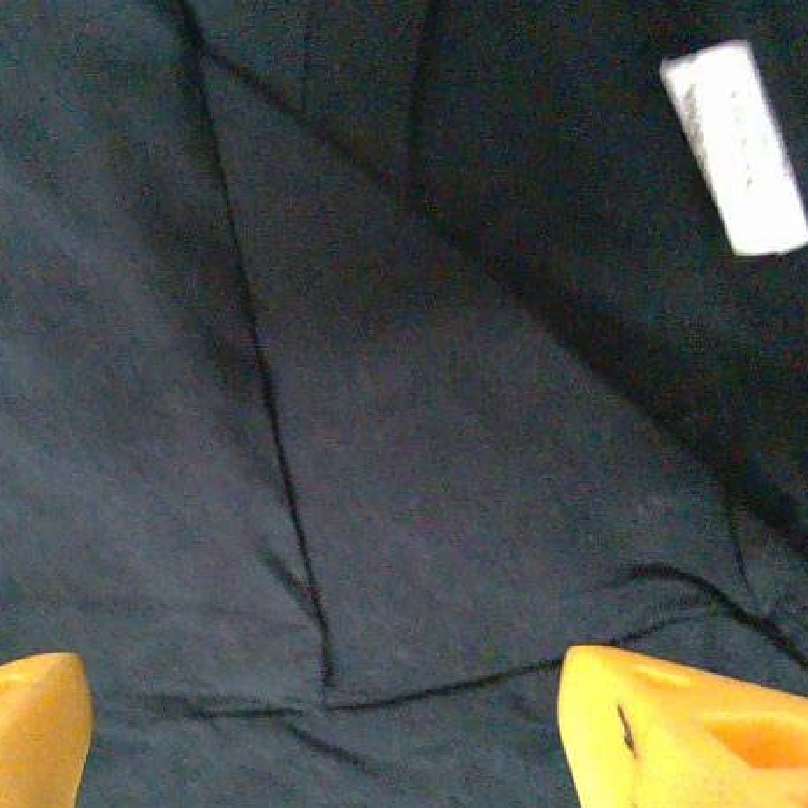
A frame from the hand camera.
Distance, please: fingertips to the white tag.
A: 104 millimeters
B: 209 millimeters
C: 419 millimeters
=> A: 104 millimeters
